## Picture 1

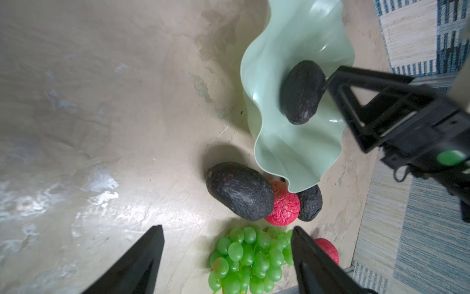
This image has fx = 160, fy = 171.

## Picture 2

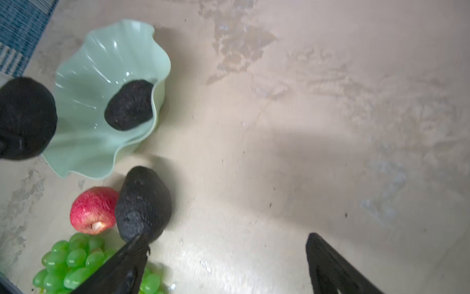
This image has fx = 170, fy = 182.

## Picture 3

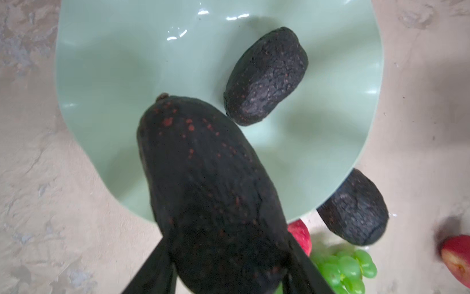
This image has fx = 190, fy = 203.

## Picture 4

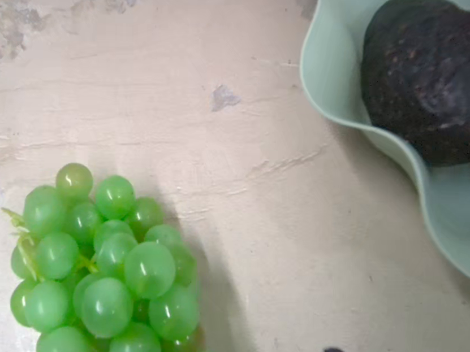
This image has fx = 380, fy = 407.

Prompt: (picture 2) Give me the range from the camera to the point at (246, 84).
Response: 9.7 in

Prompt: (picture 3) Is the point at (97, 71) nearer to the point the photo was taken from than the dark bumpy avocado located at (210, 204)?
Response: Nope

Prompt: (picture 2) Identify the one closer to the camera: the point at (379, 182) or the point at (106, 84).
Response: The point at (379, 182)

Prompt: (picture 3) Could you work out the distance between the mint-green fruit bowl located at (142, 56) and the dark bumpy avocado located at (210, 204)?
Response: 5.4 in

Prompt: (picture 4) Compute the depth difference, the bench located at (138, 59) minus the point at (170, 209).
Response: 1.5 in

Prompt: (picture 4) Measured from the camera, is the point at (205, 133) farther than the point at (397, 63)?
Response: Yep

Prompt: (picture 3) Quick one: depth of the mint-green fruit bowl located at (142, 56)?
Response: 5.9 in

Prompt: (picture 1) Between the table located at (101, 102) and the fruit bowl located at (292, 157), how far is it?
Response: 9.3 in

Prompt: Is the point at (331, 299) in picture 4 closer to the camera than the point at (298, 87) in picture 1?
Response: Yep

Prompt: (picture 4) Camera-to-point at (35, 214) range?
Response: 5.9 in

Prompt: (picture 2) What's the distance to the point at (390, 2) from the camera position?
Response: 8.7 in

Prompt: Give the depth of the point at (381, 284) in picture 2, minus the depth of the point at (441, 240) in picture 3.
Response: -4.3 in

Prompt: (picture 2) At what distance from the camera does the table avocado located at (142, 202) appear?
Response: 7.4 in

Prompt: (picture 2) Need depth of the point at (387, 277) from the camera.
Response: 6.4 in

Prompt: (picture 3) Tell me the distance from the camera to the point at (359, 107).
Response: 6.6 in

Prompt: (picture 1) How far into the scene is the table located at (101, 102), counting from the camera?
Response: 5.1 in

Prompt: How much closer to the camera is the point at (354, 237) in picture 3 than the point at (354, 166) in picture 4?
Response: 1.5 in

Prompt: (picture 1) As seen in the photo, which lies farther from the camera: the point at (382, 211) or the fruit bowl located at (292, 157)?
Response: The point at (382, 211)

